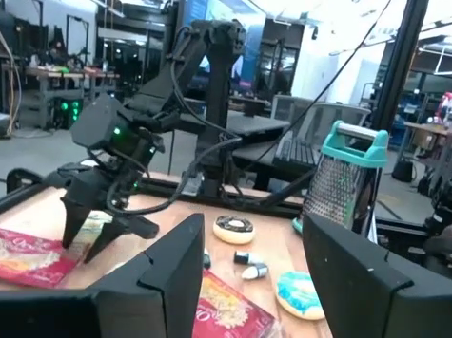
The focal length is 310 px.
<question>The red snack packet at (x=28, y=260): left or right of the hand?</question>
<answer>left</answer>
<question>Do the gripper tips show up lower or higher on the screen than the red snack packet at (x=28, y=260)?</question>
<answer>higher</answer>
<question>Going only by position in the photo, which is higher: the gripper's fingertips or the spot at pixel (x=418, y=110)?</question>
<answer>the spot at pixel (x=418, y=110)</answer>
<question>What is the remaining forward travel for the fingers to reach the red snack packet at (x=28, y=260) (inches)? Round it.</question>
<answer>10</answer>
